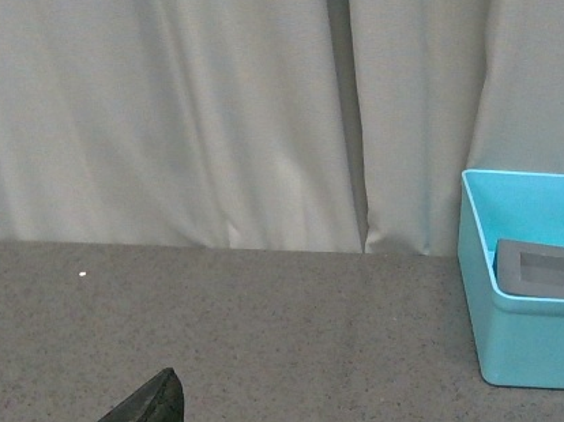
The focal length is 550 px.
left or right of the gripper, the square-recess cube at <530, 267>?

Right

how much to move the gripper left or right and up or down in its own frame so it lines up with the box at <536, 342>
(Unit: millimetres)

Right by 136 mm, down by 190 mm

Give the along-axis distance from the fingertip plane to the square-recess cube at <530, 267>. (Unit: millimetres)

About 350 mm

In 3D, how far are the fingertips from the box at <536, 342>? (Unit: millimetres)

About 356 mm

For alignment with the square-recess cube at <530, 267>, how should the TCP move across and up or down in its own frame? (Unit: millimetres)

Right by 151 mm, down by 166 mm

